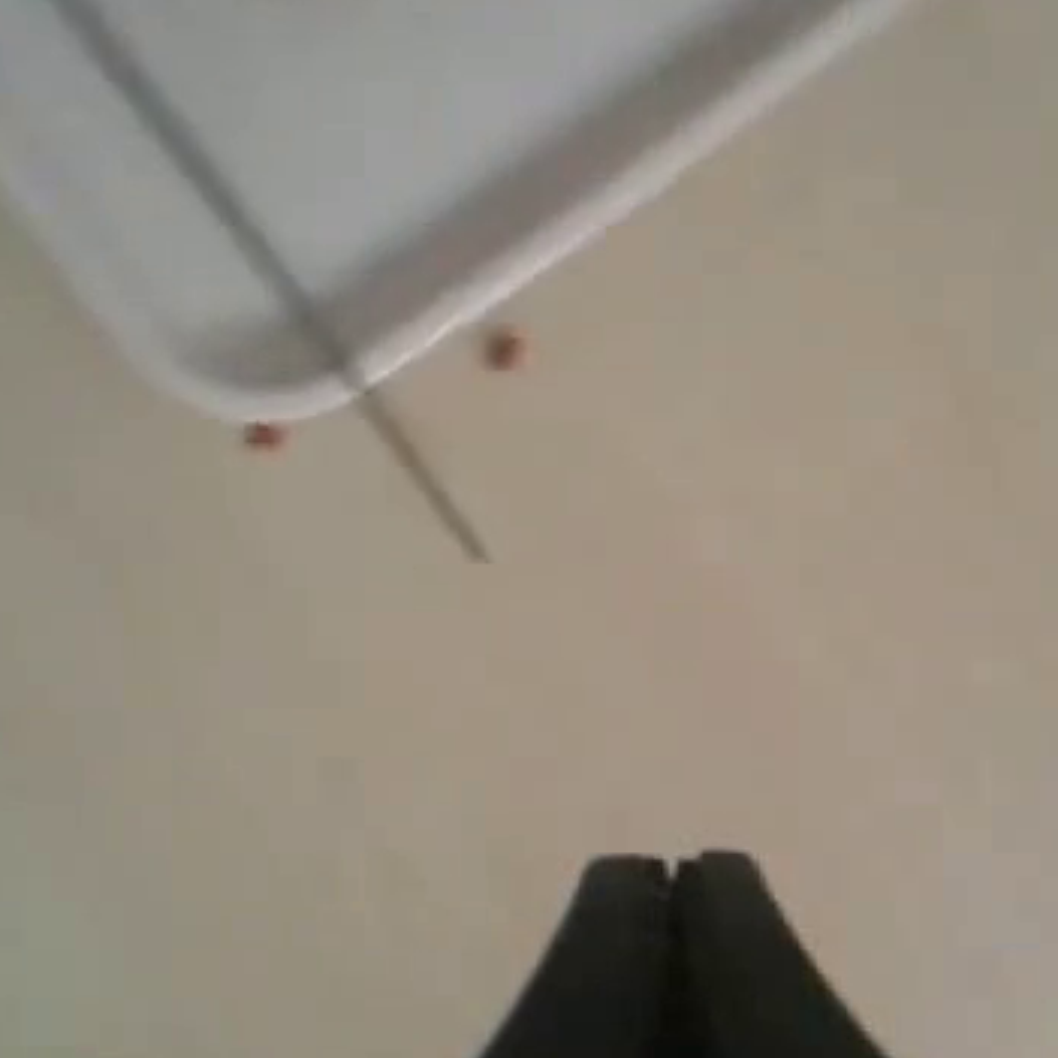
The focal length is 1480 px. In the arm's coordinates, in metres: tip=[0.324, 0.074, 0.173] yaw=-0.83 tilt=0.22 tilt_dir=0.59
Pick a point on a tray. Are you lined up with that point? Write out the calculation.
Tray: pixel (435, 107)
Where the gripper would land: (610, 591)
Offset right in the image ≈ -0.036 m
Offset up in the image ≈ 0.095 m
Image right, in the arm's axes = (cos(yaw), sin(yaw)) = (cos(-0.83), sin(-0.83)) = (0.675, -0.738)
Image up, in the arm's axes = (-sin(yaw), cos(yaw)) = (0.738, 0.675)
Move = offset right × image right + offset up × image up = -0.036 × (0.675, -0.738) + 0.095 × (0.738, 0.675) = (0.046, 0.091) m
New position = tip + move = (0.324, 0.074) + (0.046, 0.091) = (0.370, 0.165) m
Distance to move = √(0.046² + 0.091²) = 0.102 m
Lined up (within 0.02 m)? 0.102 ≥ 0.02, so no
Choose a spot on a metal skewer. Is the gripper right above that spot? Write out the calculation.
Metal skewer: pixel (248, 242)
Where the gripper would land: (610, 591)
Offset right in the image ≈ -0.072 m
Offset up in the image ≈ 0.068 m
Image right, in the arm's axes = (cos(yaw), sin(yaw)) = (cos(-0.83), sin(-0.83)) = (0.675, -0.738)
Image up, in the arm's axes = (-sin(yaw), cos(yaw)) = (0.738, 0.675)
Move = offset right × image right + offset up × image up = -0.072 × (0.675, -0.738) + 0.068 × (0.738, 0.675) = (0.002, 0.099) m
New position = tip + move = (0.324, 0.074) + (0.002, 0.099) = (0.326, 0.173) m
Distance to move = √(0.002² + 0.099²) = 0.099 m
Lined up (within 0.02 m)? 0.099 ≥ 0.02, so no
